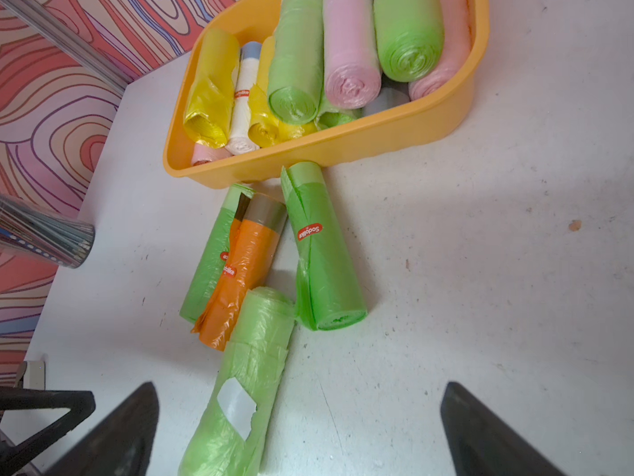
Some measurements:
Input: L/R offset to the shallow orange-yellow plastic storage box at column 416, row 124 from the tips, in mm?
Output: Estimate: 90 mm to the right.
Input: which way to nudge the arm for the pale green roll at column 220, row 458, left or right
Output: Left for the pale green roll at column 220, row 458.
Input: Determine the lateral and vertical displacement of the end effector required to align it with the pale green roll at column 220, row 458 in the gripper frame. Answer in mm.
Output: Go 64 mm to the left and 172 mm down.
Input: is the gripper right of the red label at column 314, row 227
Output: No.
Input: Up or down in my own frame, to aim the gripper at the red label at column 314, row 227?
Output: In gripper coordinates, pointing straight at the red label at column 314, row 227 requires the gripper to move down.
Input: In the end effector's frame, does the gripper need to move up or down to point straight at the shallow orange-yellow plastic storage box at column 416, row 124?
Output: The gripper should go up.
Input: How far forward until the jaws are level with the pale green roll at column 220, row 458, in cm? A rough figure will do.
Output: Something like 7 cm.
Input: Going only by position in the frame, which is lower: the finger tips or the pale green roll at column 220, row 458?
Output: The pale green roll at column 220, row 458 is lower in the frame.
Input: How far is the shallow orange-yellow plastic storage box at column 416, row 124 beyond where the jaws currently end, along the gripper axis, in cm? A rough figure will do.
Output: 18 cm or so.
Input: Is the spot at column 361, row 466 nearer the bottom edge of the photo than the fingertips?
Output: Yes.
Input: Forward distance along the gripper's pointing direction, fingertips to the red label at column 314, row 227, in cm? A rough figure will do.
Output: 17 cm in the pointing direction.
